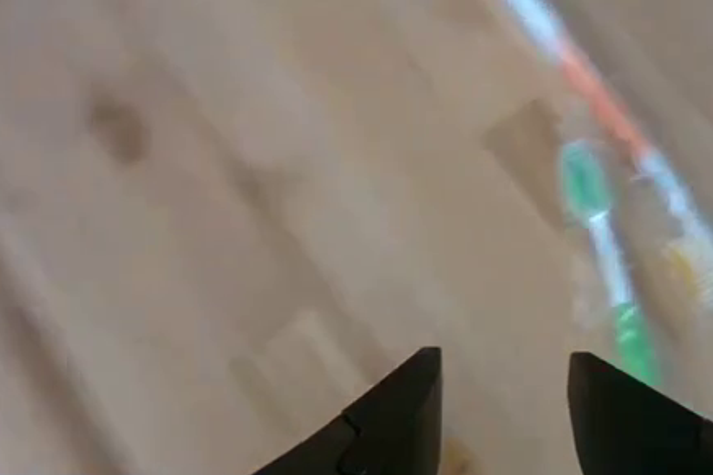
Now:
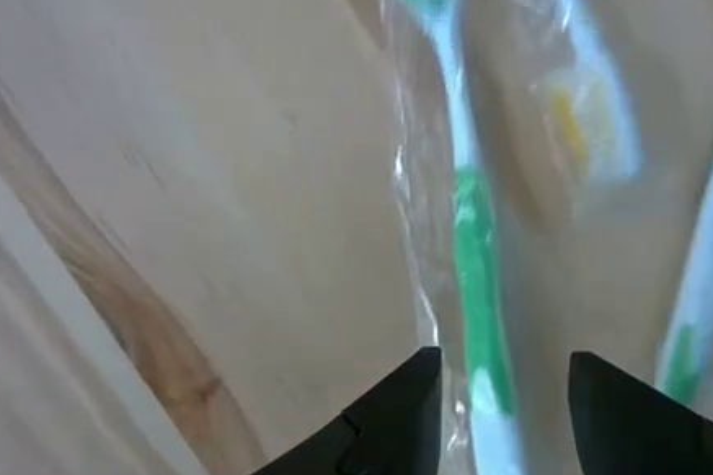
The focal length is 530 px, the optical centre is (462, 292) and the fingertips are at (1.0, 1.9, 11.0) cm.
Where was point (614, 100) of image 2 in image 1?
out of view
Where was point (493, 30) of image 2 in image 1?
[630, 219]
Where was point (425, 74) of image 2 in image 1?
[591, 251]
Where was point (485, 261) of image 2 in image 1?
[647, 366]
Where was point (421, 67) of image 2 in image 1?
[588, 247]
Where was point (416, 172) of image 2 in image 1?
[590, 312]
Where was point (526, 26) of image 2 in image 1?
[651, 215]
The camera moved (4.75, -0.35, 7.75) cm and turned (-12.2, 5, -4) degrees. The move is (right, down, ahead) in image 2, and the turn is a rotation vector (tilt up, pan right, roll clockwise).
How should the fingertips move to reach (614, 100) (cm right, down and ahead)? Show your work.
Same point in image 1: out of view, so can't triangulate
Estimated depth ≈ 14.7 cm
Right of the camera = (x − centre x) × depth ÷ focal length = (614 − 462) × 14.7 ÷ 530 = 4.2 cm
Down from the camera = (y − centre y) × depth ÷ focal length = (100 − 292) × 14.7 ÷ 530 = -5.3 cm
From the fingertips = (right, down, depth) − fingertips = (4.2, -5.3, 14.7) − (1.0, 1.9, 11.0) = (3.2, -7.2, 3.7) cm
If I closed now, would that point be between the fingertips? no
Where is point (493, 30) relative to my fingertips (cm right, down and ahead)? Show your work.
Same point in image 1: (630, 219)
Lens distortion: small
Corrected for the turn = (630, 219) rotated by (12.2, -5, 4) degrees = (596, 113)
Disparity in x = 596 − 493 = 103 px
Pixels from centre = 596 − 462 = 134 px
Depth = (focal length × move right − pixels from centre × move ahead) ÷ disparity = (530 × 4.75 − 134 × 7.75) ÷ 103 = (2517.5 − 1038.5) ÷ 103 = 1479 ÷ 103 = 14.4 cm
Right of the camera = (x − centre x) × depth ÷ focal length = (493 − 462) × 14.4 ÷ 530 = 0.8 cm
Down from the camera = (y − centre y) × depth ÷ focal length = (30 − 292) × 14.4 ÷ 530 = -7.1 cm
From the fingertips = (right, down, depth) − fingertips = (0.8, -7.1, 14.4) − (1.0, 1.9, 11.0) = (-0.2, -9.0, 3.4) cm
If I closed now, would that point be between the fingertips? no
